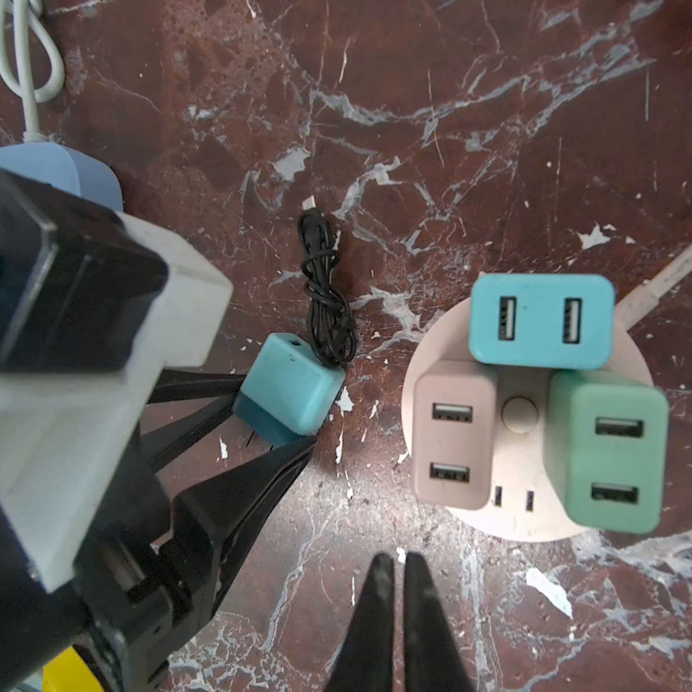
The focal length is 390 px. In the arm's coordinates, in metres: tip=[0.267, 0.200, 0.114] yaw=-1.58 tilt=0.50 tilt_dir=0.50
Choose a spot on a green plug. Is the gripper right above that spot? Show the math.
Green plug: at (613, 451)
Spot straight below the gripper: (423, 511)
Error right in the picture: about 0.056 m
Error up in the picture: about 0.023 m
Picture right, in the arm's axes = (cos(yaw), sin(yaw)) = (cos(-1.58), sin(-1.58)) = (-0.009, -1.000)
Picture up, in the arm's axes = (-sin(yaw), cos(yaw)) = (1.000, -0.009)
Move = error right * picture right + error up * picture up = 0.056 * (-0.009, -1.000) + 0.023 * (1.000, -0.009) = (0.022, -0.056) m
Target = tip + move = (0.267, 0.200) + (0.022, -0.056) = (0.289, 0.144) m
Distance to move = sqrt(0.022^2 + (-0.056)^2) = 0.060 m
Lined up (within 0.02 m)? 0.060 >= 0.02, so no
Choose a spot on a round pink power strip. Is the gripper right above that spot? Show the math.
Round pink power strip: at (514, 518)
Spot straight below the gripper: (423, 511)
Error right in the picture: about 0.030 m
Error up in the picture: about -0.018 m
Picture right, in the arm's axes = (cos(yaw), sin(yaw)) = (cos(-1.58), sin(-1.58)) = (-0.009, -1.000)
Picture up, in the arm's axes = (-sin(yaw), cos(yaw)) = (1.000, -0.009)
Move = error right * picture right + error up * picture up = 0.030 * (-0.009, -1.000) + (-0.018) * (1.000, -0.009) = (-0.018, -0.030) m
Target = tip + move = (0.267, 0.200) + (-0.018, -0.030) = (0.249, 0.170) m
Distance to move = sqrt((-0.018)^2 + (-0.030)^2) = 0.035 m
Lined up (within 0.02 m)? 0.035 >= 0.02, so no
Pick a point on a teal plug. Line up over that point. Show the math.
Teal plug: at (540, 320)
Spot straight below the gripper: (423, 511)
Error right in the picture: about 0.035 m
Error up in the picture: about 0.058 m
Picture right, in the arm's axes = (cos(yaw), sin(yaw)) = (cos(-1.58), sin(-1.58)) = (-0.009, -1.000)
Picture up, in the arm's axes = (-sin(yaw), cos(yaw)) = (1.000, -0.009)
Move = error right * picture right + error up * picture up = 0.035 * (-0.009, -1.000) + 0.058 * (1.000, -0.009) = (0.058, -0.036) m
Target = tip + move = (0.267, 0.200) + (0.058, -0.036) = (0.325, 0.164) m
Distance to move = sqrt(0.058^2 + (-0.036)^2) = 0.068 m
Lined up already (within 0.02 m)? 0.068 >= 0.02, so no
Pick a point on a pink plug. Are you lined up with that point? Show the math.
Pink plug: at (454, 440)
Spot straight below the gripper: (423, 511)
Error right in the picture: about 0.011 m
Error up in the picture: about 0.023 m
Picture right, in the arm's axes = (cos(yaw), sin(yaw)) = (cos(-1.58), sin(-1.58)) = (-0.009, -1.000)
Picture up, in the arm's axes = (-sin(yaw), cos(yaw)) = (1.000, -0.009)
Move = error right * picture right + error up * picture up = 0.011 * (-0.009, -1.000) + 0.023 * (1.000, -0.009) = (0.023, -0.011) m
Target = tip + move = (0.267, 0.200) + (0.023, -0.011) = (0.290, 0.189) m
Distance to move = sqrt(0.023^2 + (-0.011)^2) = 0.025 m
Lined up (within 0.02 m)? 0.025 >= 0.02, so no
